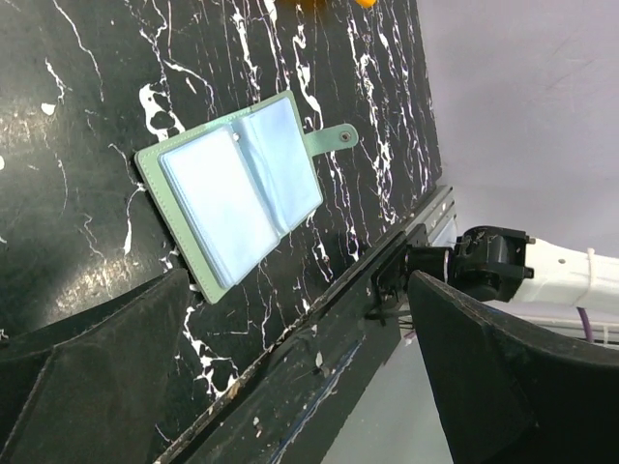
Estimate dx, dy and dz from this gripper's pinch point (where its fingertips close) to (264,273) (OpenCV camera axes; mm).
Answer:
(-28, 11, 147)

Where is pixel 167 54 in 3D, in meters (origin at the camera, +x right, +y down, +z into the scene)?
(-0.083, -0.111, 0.231)

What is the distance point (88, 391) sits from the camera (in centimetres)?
8.0

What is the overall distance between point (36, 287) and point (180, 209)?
0.085 metres

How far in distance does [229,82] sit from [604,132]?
0.606 m

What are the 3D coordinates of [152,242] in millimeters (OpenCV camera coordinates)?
(-87, 4, 219)

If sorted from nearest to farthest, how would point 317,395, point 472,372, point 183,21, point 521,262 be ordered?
1. point 472,372
2. point 183,21
3. point 317,395
4. point 521,262

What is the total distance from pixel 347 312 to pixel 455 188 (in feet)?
1.482

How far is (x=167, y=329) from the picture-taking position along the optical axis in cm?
12.7

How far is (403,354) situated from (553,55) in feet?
1.657

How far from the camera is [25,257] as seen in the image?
16.7cm

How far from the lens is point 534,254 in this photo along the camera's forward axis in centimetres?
42.5

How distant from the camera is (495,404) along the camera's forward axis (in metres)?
0.085

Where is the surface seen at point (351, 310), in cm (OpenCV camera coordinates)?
(5.4, 8.3, 41.4)

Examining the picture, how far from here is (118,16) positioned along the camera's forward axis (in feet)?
0.677

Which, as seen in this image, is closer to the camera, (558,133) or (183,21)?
(183,21)

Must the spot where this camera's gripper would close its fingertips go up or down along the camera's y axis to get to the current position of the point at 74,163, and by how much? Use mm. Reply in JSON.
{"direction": "up", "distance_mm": 53}

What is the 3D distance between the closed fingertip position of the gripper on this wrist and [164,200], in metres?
0.113

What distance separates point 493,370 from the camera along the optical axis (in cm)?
8.6

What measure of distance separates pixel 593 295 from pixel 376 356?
0.246 m

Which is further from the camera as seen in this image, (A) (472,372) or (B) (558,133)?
(B) (558,133)

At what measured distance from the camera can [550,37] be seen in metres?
0.566

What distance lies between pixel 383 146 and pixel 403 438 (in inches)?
15.69

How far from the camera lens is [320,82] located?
0.372 m

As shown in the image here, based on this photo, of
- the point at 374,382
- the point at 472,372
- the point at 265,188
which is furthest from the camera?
the point at 374,382

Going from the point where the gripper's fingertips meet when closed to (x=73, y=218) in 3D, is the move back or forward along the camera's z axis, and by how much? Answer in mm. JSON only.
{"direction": "forward", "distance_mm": 35}

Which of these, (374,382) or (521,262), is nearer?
(521,262)
